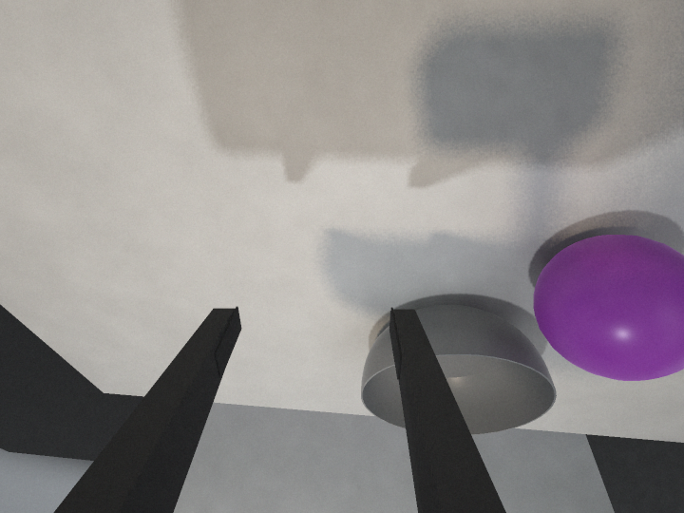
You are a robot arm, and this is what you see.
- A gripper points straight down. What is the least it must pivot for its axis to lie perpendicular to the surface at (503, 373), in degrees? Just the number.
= 57
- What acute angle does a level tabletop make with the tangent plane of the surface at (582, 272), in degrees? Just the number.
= 90
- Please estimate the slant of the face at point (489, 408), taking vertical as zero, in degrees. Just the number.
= 9
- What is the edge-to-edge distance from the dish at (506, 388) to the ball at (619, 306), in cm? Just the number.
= 1.6
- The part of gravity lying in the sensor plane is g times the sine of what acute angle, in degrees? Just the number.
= 45
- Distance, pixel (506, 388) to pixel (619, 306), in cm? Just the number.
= 15.4
